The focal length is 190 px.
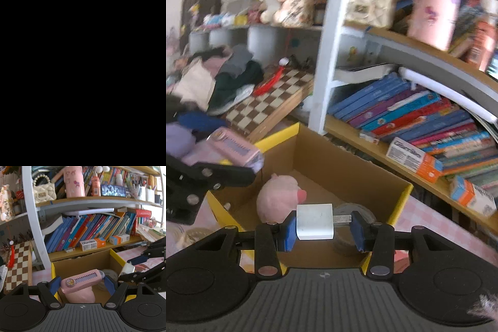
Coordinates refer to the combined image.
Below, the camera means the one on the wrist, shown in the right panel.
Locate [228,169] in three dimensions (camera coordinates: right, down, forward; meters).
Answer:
(-0.073, 0.002, 0.122)

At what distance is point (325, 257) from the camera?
0.928 feet

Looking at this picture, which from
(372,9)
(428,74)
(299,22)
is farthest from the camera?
(428,74)

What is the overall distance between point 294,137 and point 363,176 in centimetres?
15.2

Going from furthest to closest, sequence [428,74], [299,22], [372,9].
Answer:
[428,74] → [299,22] → [372,9]

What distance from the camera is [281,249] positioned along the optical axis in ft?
0.295

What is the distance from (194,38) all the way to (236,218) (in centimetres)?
131.3

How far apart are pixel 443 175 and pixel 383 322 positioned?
0.479 meters

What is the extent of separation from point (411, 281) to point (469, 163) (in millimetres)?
475

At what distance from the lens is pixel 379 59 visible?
22.87 inches

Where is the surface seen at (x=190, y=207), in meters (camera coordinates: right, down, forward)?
(-0.073, 0.021, 0.078)

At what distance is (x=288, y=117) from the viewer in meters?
0.618

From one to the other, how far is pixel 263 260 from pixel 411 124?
453 millimetres

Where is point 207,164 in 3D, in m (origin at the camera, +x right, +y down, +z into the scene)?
(-0.083, -0.001, 0.108)

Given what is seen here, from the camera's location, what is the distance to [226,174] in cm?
11.9

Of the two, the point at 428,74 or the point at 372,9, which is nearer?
the point at 372,9

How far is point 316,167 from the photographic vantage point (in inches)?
14.96

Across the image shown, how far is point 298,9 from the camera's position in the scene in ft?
1.203

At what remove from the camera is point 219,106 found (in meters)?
0.460

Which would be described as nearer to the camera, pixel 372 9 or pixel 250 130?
pixel 372 9

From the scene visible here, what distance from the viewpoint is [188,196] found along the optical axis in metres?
0.079

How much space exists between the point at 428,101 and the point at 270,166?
15.03 inches

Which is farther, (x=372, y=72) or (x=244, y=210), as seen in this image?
(x=372, y=72)
